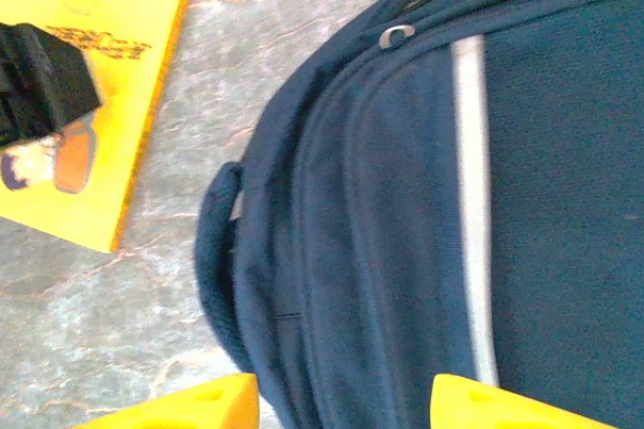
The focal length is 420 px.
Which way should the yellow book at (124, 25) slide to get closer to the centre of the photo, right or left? Right.
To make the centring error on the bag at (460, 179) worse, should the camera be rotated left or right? Left.
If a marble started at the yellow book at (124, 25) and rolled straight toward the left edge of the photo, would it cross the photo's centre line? No.
